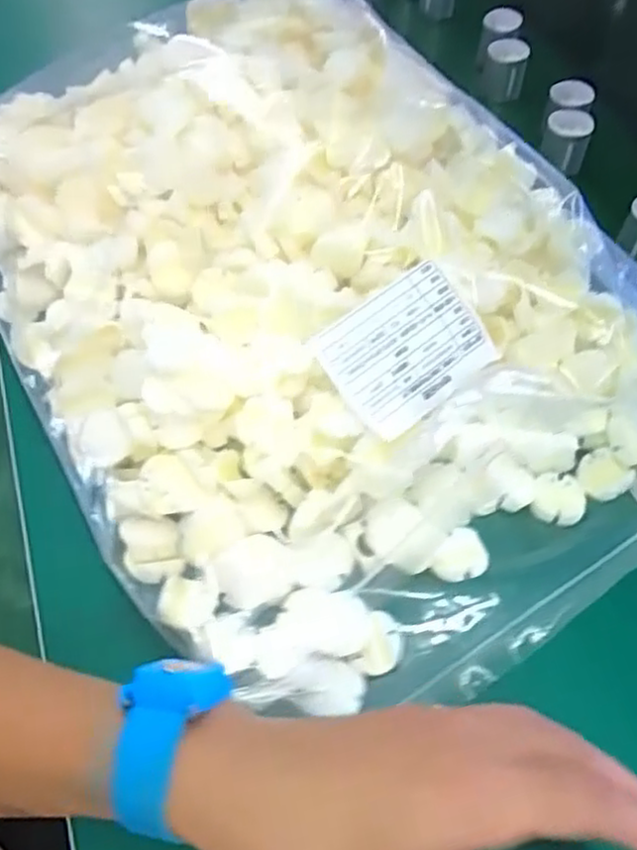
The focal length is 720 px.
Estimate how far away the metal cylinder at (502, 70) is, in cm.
55.4
